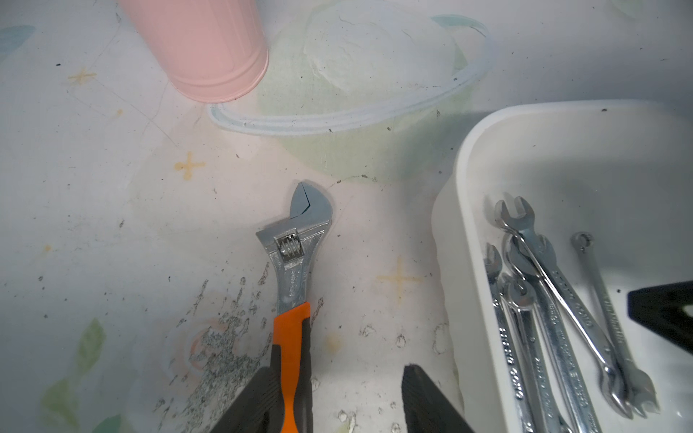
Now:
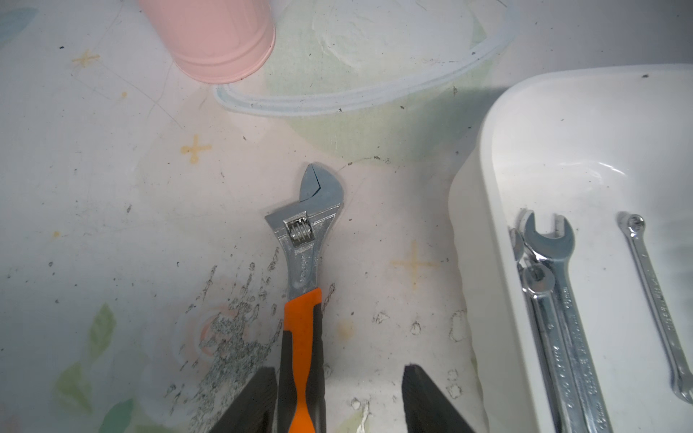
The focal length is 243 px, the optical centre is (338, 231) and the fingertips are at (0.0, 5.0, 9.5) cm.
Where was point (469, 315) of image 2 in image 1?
[450, 328]
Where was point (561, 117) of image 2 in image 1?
[532, 144]
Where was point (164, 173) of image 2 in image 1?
[157, 189]
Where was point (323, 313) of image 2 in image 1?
[311, 326]
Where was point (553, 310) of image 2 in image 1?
[535, 323]
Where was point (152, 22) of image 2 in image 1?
[147, 43]
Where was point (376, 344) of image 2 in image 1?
[362, 357]
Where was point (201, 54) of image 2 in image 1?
[196, 76]
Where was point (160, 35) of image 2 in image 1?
[156, 55]
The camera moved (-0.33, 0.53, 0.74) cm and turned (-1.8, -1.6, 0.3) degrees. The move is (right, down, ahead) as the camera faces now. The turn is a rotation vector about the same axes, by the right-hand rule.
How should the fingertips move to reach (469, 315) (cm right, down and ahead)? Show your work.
In image 1: (450, 328)
Lens distortion: small, but non-square pixels can throw off triangulation
Estimated depth ≈ 15.5 cm
Right of the camera ≈ 8.3 cm
Down from the camera ≈ 5.0 cm
From the fingertips = (right, down, depth) - fingertips = (8.3, 5.0, 15.5) - (0.0, 5.0, 9.5) = (8.3, 0.0, 6.0) cm
Between the fingers? no
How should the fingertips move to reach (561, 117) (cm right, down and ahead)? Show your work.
In image 1: (532, 144)
Lens distortion: small
Without the rotation = (532, 144) rotated by (1.8, 1.6, -0.3) degrees = (545, 132)
Disparity in x = 545 - 561 = -16 px
Pixels from centre = 545 - 338 = 207 px
Depth = (focal length * move right - pixels from centre * move ahead) / disparity = (243 * (-0.33) - 207 * 0.74) / (-16) = (-80.19 - 153.18) / (-16) = -233.37 / (-16) = 14.6 cm
Right of the camera ≈ 13.4 cm
Down from the camera ≈ -6.4 cm
From the fingertips = (right, down, depth) - fingertips = (13.4, -6.4, 14.6) - (0.0, 5.0, 9.5) = (13.4, -11.4, 5.1) cm
Between the fingers? no
